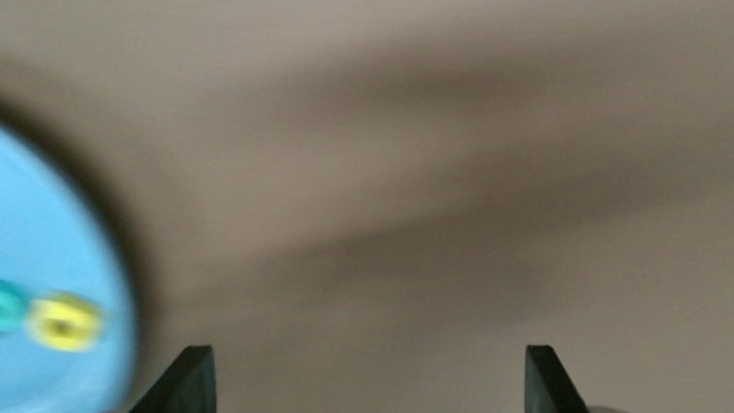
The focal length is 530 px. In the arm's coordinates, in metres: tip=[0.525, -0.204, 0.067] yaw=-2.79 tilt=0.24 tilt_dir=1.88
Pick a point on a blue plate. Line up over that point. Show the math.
Blue plate: at (52, 341)
Spot straight below the gripper: (383, 243)
Offset right in the picture ~ -0.150 m
Offset up in the picture ~ -0.039 m
Picture right, in the arm's axes = (cos(yaw), sin(yaw)) = (cos(-2.79), sin(-2.79)) = (-0.939, -0.344)
Picture up, in the arm's axes = (-sin(yaw), cos(yaw)) = (0.344, -0.939)
Move = offset right * picture right + offset up * picture up = -0.150 * (-0.939, -0.344) + (-0.039) * (0.344, -0.939) = (0.127, 0.088) m
Target = tip + move = (0.525, -0.204) + (0.127, 0.088) = (0.652, -0.116) m
Length of the move = sqrt(0.127**2 + 0.088**2) = 0.155 m
Lined up to begin with (within 0.02 m)? 0.155 >= 0.02, so no
